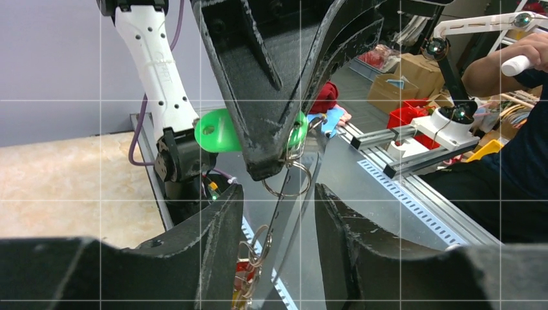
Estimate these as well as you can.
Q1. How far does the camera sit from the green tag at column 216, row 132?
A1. The camera depth at the green tag at column 216, row 132 is 11.9 cm.

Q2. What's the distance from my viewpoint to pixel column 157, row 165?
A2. Pixel column 157, row 165 sits 43.8 cm from the camera.

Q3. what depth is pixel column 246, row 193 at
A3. Pixel column 246, row 193 sits 55.1 cm from the camera.

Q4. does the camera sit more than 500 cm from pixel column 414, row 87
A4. No.

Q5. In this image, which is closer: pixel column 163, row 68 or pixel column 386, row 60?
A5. Out of pixel column 163, row 68 and pixel column 386, row 60, closest to the camera is pixel column 163, row 68.

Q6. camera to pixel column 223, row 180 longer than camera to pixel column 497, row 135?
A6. No.

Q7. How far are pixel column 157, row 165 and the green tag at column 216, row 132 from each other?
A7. Taking depth into account, pixel column 157, row 165 and the green tag at column 216, row 132 are 36.0 cm apart.

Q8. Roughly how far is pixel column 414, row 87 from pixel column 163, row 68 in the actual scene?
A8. The distance separating pixel column 414, row 87 and pixel column 163, row 68 is roughly 317.0 cm.

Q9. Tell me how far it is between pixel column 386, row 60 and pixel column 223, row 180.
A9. Taking depth into account, pixel column 386, row 60 and pixel column 223, row 180 are 350.7 cm apart.

